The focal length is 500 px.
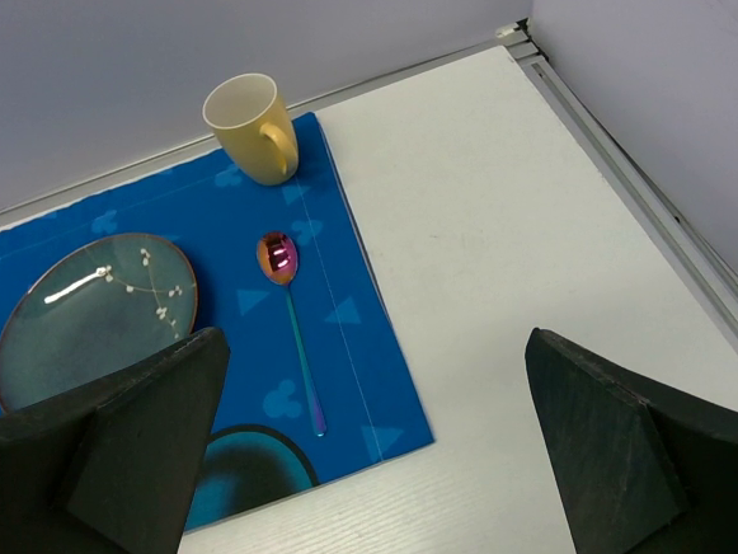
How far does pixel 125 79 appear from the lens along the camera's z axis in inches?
22.34

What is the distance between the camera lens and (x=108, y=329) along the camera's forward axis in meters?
0.51

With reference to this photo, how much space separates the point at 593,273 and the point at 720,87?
176 mm

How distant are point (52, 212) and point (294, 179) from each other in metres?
0.32

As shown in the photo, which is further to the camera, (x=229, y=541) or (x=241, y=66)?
(x=241, y=66)

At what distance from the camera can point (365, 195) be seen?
0.54 meters

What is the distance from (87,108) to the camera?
1.915ft

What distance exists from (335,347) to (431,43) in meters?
0.42

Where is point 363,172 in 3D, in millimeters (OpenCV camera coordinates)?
(-6, -116, 553)

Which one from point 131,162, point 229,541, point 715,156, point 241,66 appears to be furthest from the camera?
point 131,162

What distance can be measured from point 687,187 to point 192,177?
534 millimetres

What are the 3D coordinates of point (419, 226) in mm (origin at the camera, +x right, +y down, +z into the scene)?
(51, -50, 500)

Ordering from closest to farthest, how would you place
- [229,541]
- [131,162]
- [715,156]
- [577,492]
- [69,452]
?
1. [69,452]
2. [577,492]
3. [229,541]
4. [715,156]
5. [131,162]

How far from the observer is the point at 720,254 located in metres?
0.44

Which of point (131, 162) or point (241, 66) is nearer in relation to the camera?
point (241, 66)

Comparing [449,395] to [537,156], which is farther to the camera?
[537,156]

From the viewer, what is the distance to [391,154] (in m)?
0.56

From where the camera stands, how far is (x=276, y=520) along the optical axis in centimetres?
38.7

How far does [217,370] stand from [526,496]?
298mm

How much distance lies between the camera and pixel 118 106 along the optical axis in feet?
1.94

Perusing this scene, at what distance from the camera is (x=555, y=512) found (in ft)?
1.15

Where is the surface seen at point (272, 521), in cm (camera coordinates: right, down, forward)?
(-7.4, 18.9, 38.8)

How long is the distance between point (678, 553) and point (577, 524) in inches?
1.55
